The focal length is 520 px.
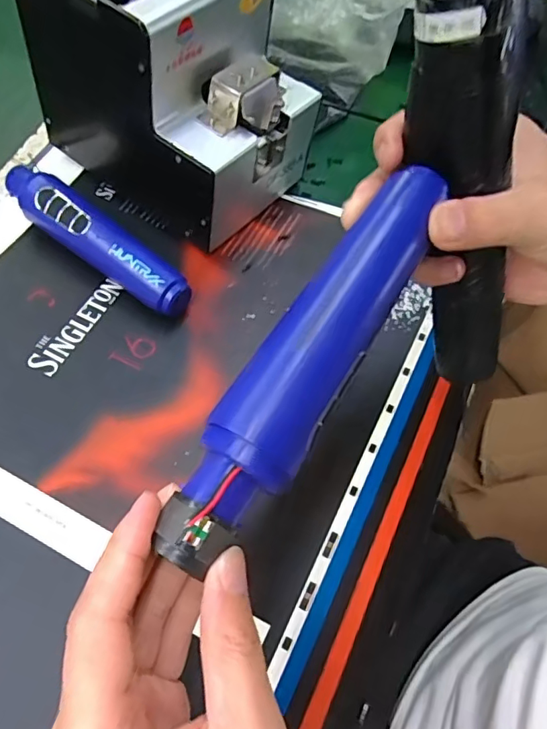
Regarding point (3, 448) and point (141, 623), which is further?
point (3, 448)

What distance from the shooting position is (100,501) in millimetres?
299

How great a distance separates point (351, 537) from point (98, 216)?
0.923ft

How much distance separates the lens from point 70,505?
0.294 m

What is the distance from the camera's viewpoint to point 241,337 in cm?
37.5

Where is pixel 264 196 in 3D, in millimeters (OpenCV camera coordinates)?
(-11, -141, 455)

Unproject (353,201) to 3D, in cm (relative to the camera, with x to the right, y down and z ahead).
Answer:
(3.5, -7.3, 24.9)

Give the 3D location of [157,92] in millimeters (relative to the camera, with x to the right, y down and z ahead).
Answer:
(-76, -173, 339)

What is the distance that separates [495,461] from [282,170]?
2.768ft

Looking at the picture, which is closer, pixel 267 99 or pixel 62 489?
pixel 62 489

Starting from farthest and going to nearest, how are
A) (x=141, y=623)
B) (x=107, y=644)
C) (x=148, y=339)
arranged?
(x=148, y=339)
(x=141, y=623)
(x=107, y=644)

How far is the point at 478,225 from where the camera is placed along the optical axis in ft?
0.775

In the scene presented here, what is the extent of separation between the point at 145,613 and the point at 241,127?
0.318 meters

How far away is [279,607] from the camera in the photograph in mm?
281

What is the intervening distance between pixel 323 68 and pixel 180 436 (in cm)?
36.2

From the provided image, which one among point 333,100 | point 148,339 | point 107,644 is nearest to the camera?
point 107,644

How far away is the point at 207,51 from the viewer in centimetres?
35.4

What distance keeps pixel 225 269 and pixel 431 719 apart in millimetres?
368

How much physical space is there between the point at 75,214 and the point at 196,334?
0.407ft

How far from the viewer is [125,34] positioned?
1.035ft

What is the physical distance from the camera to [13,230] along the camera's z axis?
39.2 centimetres

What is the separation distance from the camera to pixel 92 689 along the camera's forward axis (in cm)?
14.0

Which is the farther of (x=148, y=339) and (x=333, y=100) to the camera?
(x=333, y=100)
